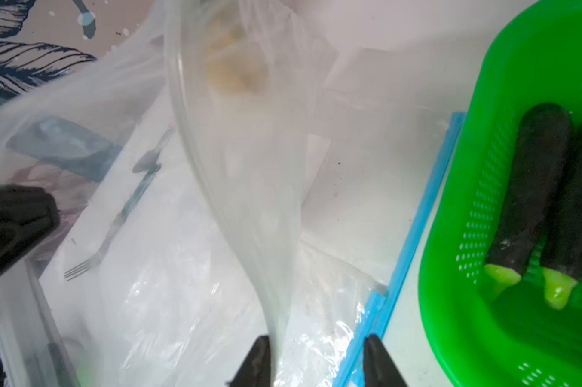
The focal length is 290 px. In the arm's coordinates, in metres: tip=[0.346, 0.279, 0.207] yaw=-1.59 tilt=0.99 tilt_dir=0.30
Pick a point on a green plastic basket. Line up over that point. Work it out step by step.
Green plastic basket: pixel (456, 207)
Spot straight below the gripper: (413, 343)
Gap right in the image ~ 0.052 m
Gap up in the image ~ 0.076 m
Image right, in the arm's axes = (cos(yaw), sin(yaw)) = (cos(-1.59), sin(-1.59)) = (-0.019, -1.000)
Image up, in the arm's axes = (-sin(yaw), cos(yaw)) = (1.000, -0.019)
Move = gap right * image right + gap up * image up = 0.052 * (-0.019, -1.000) + 0.076 * (1.000, -0.019) = (0.075, -0.053) m
Target = tip + move = (0.346, 0.279) + (0.075, -0.053) = (0.421, 0.226) m
Distance to move = sqrt(0.075**2 + (-0.053)**2) = 0.092 m
Already lined up (within 0.02 m)? 0.092 >= 0.02, so no
